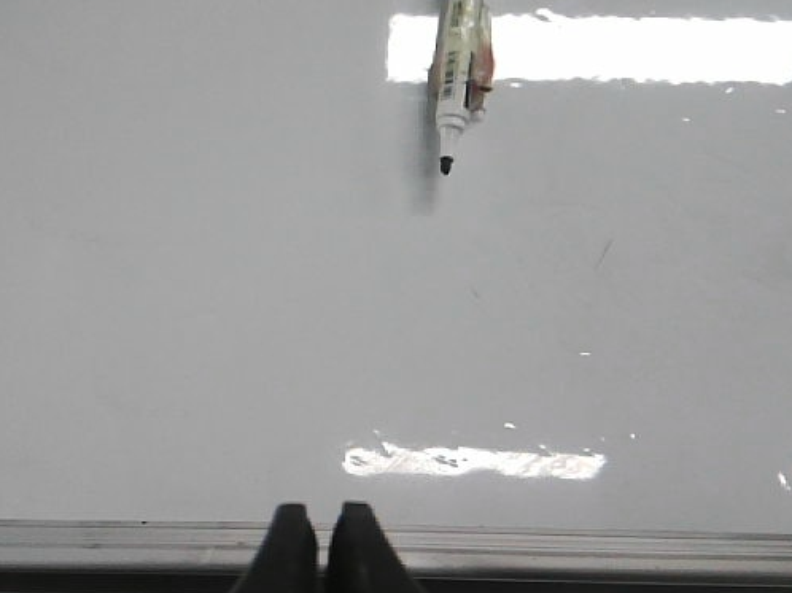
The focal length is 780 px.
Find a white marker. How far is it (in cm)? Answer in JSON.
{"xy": [463, 58], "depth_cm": 35.9}
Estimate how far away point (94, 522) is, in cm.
32.5
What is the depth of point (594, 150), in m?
0.38
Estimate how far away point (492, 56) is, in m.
0.38
